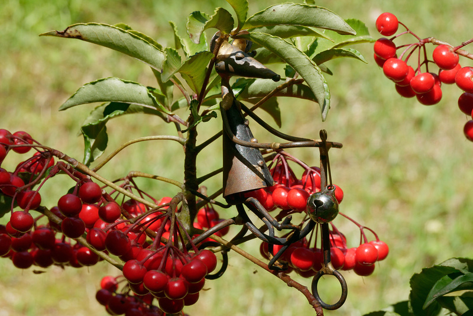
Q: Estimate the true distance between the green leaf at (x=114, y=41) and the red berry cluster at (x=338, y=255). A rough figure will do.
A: 13 cm
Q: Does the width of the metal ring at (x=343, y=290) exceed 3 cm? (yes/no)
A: no
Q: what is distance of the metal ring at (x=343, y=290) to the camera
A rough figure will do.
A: 28 cm
